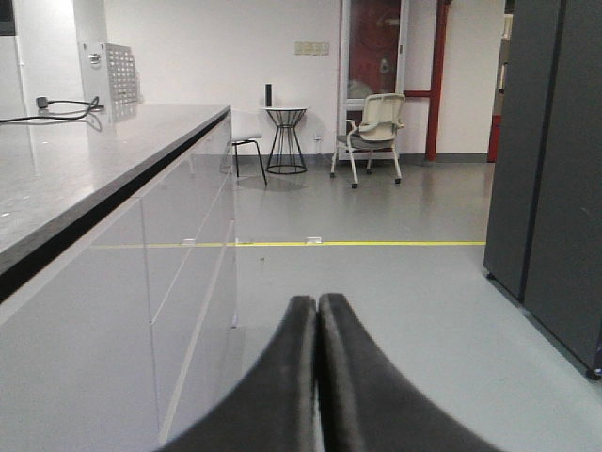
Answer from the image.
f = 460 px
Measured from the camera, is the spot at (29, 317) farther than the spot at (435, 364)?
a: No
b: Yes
a
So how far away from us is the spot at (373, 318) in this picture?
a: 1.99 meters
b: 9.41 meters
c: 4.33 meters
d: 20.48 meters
a
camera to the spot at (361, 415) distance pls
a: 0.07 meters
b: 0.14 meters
a
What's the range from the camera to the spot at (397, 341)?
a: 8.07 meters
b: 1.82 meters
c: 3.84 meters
b
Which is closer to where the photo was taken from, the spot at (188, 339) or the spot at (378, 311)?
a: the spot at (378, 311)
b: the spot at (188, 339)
b
